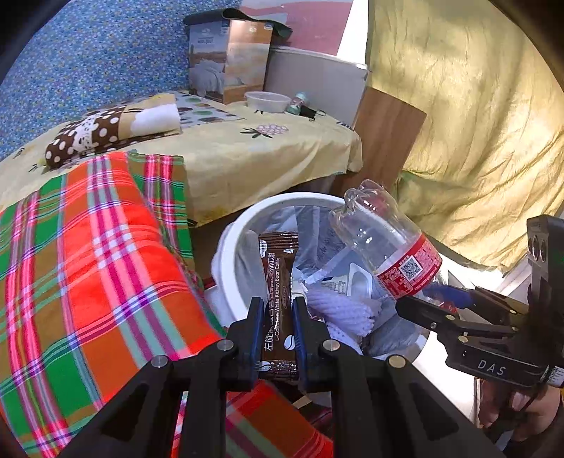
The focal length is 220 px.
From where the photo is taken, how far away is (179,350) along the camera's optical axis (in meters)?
0.125

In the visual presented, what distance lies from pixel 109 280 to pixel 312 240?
0.901ft

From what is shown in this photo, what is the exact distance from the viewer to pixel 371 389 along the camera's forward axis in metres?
0.063

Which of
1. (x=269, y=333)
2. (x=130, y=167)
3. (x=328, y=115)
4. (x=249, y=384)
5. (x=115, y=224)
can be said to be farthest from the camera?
(x=328, y=115)

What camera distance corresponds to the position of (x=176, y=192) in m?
0.388

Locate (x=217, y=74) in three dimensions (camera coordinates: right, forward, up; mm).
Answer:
(-314, 803, 874)

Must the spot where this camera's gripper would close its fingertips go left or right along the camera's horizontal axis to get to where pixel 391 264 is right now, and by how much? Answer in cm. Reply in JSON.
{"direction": "right", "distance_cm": 8.6}

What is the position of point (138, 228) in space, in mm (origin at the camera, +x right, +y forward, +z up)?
(-143, 185, 19)

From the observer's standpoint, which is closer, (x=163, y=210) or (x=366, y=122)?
(x=163, y=210)

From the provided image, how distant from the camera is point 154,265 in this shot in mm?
164

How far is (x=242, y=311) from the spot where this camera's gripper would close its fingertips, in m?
0.042

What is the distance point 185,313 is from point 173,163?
383 millimetres

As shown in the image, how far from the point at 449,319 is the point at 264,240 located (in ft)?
0.457

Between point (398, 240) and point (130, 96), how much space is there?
1.429 metres

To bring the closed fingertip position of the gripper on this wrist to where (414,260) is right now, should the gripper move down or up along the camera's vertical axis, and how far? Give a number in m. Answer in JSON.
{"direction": "up", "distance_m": 0.025}

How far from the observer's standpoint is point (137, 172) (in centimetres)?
34.1

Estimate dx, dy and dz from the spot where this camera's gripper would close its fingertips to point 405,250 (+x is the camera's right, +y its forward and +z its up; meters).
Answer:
(0.095, 0.014, 0.032)

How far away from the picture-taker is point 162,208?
1.152 ft

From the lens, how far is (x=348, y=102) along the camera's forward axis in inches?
31.74

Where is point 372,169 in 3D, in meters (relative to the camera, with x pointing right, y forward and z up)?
(0.431, 0.903, 0.361)

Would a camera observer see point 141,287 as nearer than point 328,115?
Yes

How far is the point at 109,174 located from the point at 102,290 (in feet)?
0.675

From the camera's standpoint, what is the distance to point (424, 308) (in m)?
0.129

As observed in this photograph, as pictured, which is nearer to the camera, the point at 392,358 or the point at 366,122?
the point at 392,358

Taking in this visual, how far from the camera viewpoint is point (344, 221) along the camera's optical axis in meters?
0.173

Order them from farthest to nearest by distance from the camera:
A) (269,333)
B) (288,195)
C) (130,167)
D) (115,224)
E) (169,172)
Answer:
(169,172) → (130,167) → (288,195) → (115,224) → (269,333)

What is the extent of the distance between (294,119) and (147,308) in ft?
3.039
